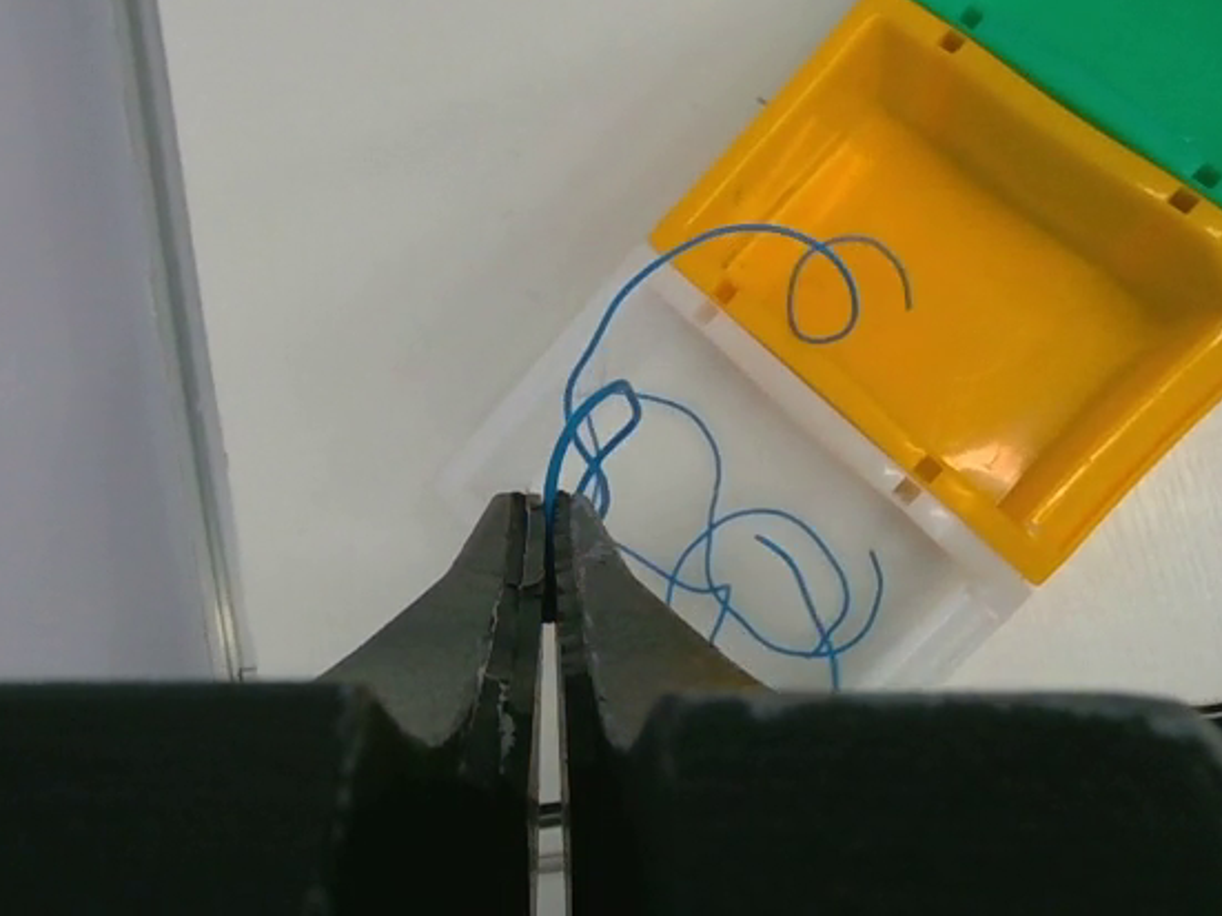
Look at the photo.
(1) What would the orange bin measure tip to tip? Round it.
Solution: approx. 18 cm
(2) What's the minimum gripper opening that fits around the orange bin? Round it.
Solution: approx. 12 cm
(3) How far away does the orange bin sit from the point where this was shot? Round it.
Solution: approx. 36 cm
